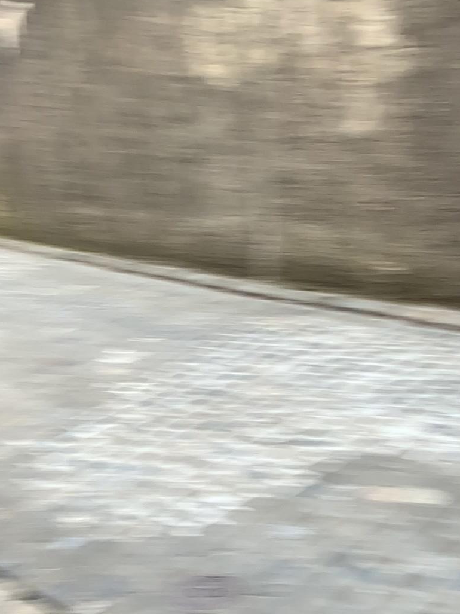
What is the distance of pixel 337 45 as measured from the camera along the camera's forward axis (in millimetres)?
4768

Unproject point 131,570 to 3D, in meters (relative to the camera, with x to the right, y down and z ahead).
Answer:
(-0.27, 0.73, 2.59)

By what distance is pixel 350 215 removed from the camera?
4.88m

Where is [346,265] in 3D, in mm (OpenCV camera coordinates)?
(595, -211, 4964)

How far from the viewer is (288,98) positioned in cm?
505

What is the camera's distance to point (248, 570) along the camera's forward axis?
8.26 ft

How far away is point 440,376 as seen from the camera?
3715 millimetres

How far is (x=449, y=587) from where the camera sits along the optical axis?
7.60ft

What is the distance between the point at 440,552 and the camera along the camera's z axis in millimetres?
2480

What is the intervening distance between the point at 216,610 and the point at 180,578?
199mm

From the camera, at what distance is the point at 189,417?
3631 millimetres

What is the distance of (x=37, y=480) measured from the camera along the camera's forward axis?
3262mm

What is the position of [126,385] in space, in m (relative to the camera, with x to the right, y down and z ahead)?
(-0.44, 0.34, 4.06)
